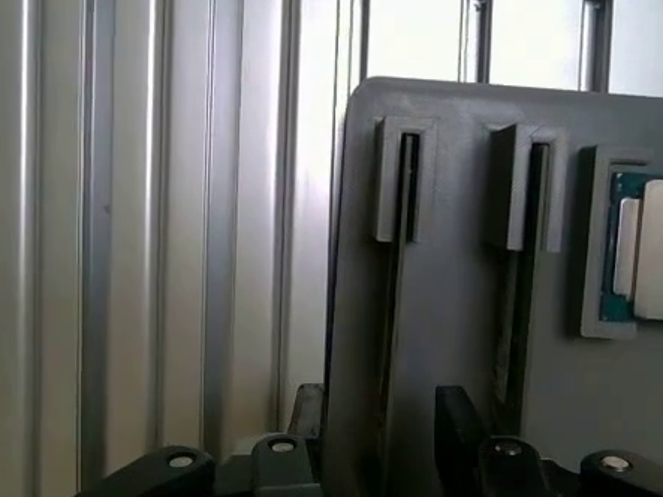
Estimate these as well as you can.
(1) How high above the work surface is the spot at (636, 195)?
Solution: About 19 millimetres.
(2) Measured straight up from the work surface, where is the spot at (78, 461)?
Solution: About 0 millimetres.
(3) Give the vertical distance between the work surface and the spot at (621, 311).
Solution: About 18 millimetres.
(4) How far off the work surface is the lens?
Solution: About 191 millimetres.
